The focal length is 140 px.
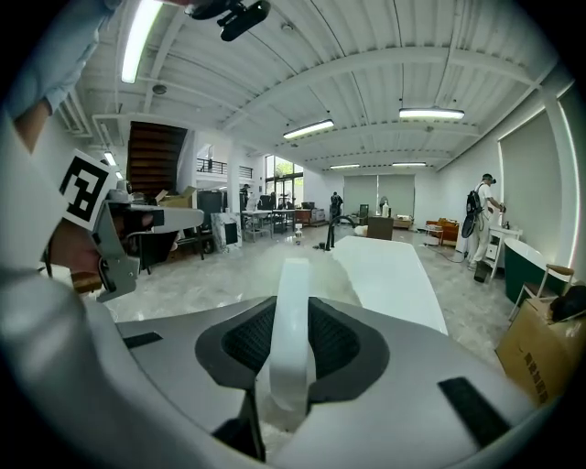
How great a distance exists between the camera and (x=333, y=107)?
2.095 metres

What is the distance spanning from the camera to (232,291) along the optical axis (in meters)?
1.346

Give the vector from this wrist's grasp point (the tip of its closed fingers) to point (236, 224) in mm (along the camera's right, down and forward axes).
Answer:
(-1202, -141, 2654)

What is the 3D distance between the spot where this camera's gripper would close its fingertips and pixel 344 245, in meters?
1.274

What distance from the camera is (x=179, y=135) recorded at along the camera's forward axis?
218.9 centimetres

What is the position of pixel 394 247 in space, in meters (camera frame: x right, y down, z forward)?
(0.922, 0.173, 1.119)

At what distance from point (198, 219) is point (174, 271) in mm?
2301

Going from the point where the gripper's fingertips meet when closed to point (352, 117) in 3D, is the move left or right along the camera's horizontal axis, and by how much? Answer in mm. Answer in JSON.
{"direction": "right", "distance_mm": 1239}

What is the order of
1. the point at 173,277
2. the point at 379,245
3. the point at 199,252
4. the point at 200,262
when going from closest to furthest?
the point at 379,245
the point at 173,277
the point at 200,262
the point at 199,252

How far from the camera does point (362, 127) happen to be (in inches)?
102.33

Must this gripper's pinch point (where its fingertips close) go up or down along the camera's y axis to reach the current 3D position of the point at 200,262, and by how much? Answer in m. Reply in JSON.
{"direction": "down", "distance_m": 0.517}

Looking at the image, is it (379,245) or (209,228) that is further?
(209,228)

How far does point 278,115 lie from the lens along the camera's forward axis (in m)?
2.429

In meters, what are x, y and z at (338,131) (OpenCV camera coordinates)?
(1.075, -2.408, 2.921)

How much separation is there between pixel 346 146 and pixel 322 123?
196.8 cm

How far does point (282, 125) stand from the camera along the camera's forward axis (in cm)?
280.3

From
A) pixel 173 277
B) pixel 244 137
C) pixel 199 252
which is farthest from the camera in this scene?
pixel 244 137

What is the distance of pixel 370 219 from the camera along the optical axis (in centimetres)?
235.9

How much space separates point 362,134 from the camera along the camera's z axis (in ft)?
8.716

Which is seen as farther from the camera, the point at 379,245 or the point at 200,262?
the point at 200,262

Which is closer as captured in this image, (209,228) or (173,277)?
(173,277)

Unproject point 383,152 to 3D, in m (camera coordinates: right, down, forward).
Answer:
(2.943, -2.549, 3.807)

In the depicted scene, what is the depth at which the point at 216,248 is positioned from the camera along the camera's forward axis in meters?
2.689

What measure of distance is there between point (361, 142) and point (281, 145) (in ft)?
7.837

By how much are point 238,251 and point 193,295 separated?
5.165 ft

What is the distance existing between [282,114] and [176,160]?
2916mm

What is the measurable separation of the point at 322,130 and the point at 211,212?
3.363 m
